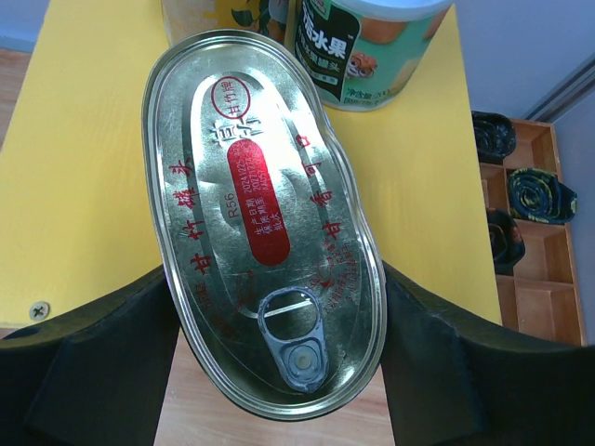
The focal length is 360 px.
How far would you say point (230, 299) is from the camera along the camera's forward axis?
11.7 centimetres

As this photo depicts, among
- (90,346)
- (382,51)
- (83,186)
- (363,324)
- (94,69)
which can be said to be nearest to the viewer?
(90,346)

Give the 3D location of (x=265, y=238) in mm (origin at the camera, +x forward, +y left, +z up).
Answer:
(123, 10, -6)

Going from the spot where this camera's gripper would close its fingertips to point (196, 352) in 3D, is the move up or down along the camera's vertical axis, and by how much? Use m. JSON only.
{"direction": "down", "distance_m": 0.021}

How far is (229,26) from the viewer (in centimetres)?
15.7

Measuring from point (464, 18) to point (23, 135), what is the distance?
511mm

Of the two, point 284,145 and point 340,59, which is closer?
point 284,145

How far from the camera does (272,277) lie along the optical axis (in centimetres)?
12.0

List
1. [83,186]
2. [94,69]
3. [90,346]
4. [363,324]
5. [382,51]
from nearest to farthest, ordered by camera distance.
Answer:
[90,346]
[363,324]
[382,51]
[83,186]
[94,69]

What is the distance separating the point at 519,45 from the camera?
0.490m

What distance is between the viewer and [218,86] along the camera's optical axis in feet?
0.442

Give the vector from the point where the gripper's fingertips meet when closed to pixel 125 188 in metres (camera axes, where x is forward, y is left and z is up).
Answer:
(0.020, 0.073, 0.035)

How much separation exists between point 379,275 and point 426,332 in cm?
3.6

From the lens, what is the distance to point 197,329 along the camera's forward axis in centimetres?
11.3

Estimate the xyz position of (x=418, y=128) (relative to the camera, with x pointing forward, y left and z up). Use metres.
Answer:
(0.190, -0.065, 0.048)

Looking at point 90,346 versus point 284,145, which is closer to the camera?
point 90,346

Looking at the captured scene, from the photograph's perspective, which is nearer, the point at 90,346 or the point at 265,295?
the point at 90,346

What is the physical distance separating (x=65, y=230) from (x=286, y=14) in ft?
0.477

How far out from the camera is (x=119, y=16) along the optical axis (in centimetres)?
20.0

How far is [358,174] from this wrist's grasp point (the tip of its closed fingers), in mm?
64

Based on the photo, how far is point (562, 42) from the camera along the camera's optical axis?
1.562 feet

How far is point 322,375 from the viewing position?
0.365 ft

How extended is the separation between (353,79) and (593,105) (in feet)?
1.737

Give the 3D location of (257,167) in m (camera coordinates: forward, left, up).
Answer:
(0.130, 0.013, 0.019)

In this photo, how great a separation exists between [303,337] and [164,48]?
0.561 feet

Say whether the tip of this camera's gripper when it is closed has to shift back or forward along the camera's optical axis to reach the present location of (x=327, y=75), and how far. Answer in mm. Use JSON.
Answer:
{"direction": "forward", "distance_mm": 20}
